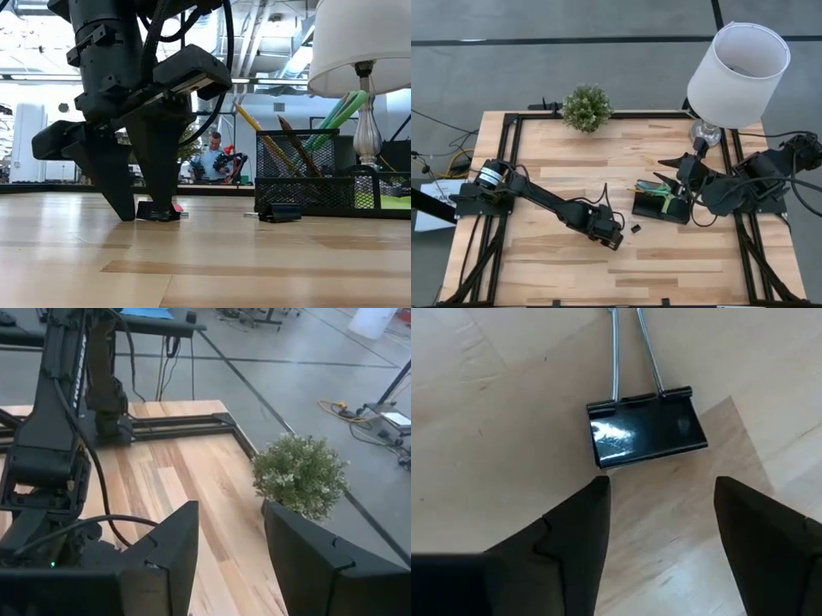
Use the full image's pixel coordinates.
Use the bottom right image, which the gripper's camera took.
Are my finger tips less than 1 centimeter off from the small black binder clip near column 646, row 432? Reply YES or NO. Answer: NO
